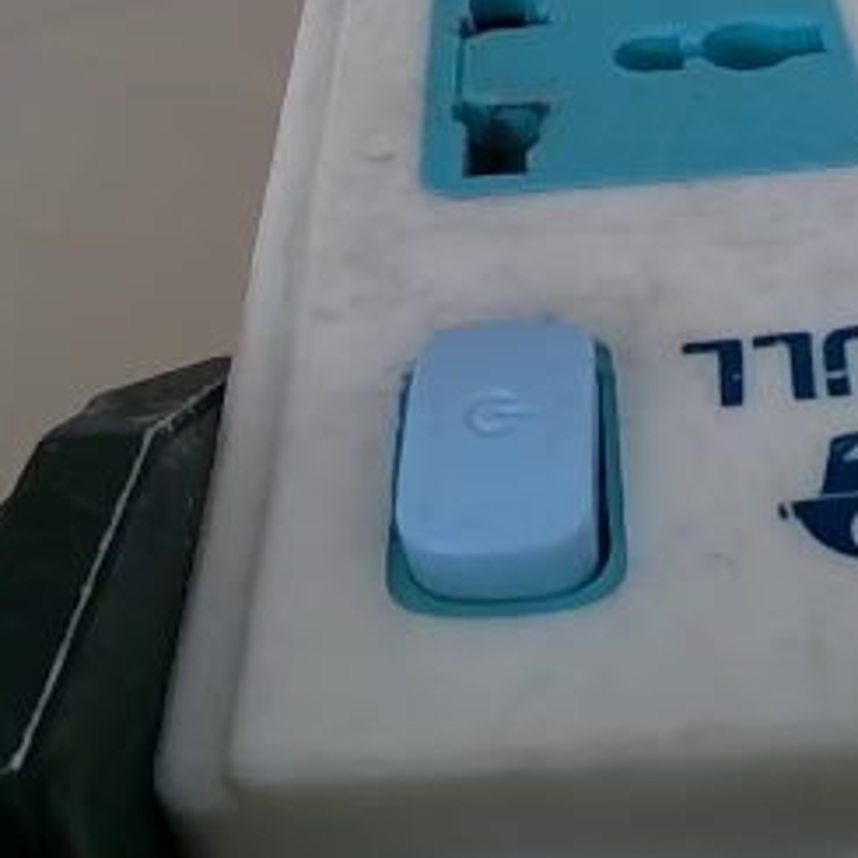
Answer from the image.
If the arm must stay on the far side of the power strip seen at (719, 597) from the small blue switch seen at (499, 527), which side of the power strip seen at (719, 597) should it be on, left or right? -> right
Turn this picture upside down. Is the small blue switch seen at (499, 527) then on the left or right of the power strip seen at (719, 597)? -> right
